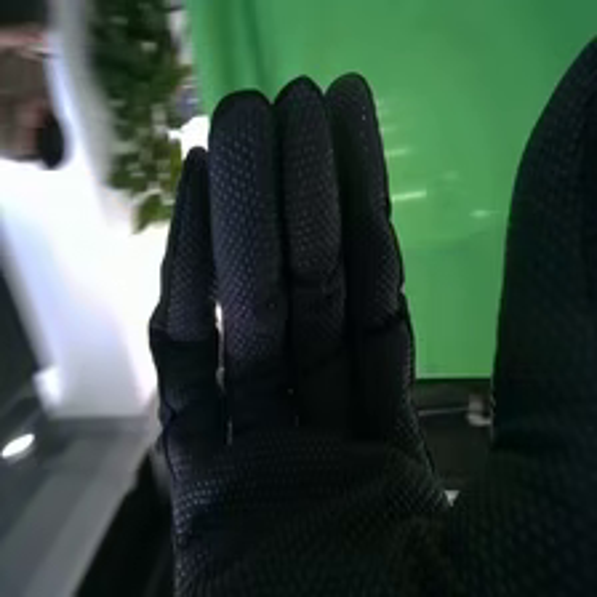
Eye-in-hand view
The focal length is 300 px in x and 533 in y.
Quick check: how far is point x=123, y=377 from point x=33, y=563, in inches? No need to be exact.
37 in

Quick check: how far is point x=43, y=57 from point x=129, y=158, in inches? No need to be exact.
36 in

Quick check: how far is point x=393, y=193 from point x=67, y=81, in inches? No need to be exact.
90 in

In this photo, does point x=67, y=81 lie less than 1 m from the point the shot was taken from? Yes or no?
No

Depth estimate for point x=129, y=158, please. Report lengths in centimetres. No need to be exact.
247 cm

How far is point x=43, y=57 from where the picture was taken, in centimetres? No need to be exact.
156 cm

